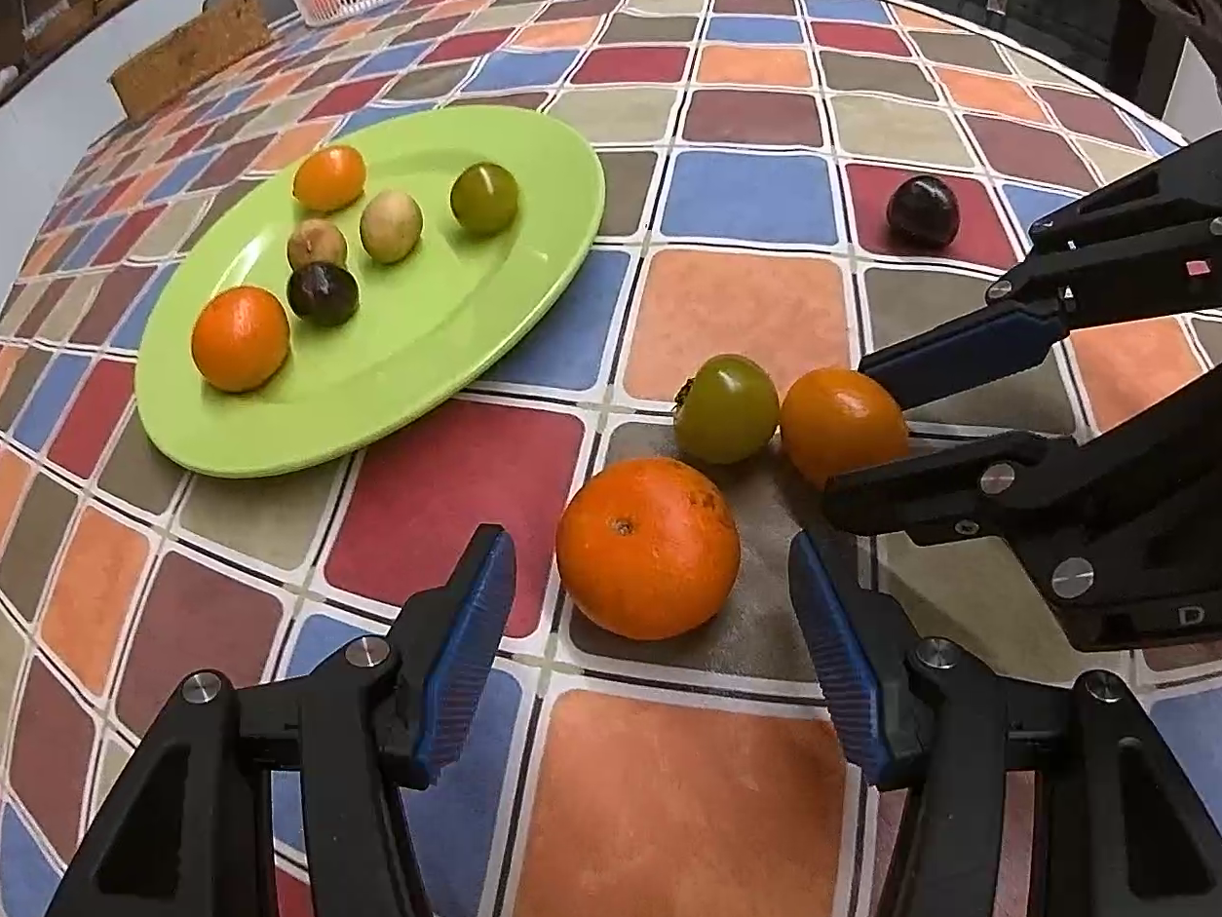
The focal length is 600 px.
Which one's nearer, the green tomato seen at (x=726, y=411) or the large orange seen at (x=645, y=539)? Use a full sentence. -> Of the two, the green tomato seen at (x=726, y=411) and the large orange seen at (x=645, y=539), the one nearest the camera is the large orange.
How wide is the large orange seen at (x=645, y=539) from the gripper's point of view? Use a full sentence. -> To grasp the large orange seen at (x=645, y=539), the gripper must open about 3.7 cm.
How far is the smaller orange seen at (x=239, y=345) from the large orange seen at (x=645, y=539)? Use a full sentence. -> The distance of the smaller orange seen at (x=239, y=345) from the large orange seen at (x=645, y=539) is about 15.6 cm.
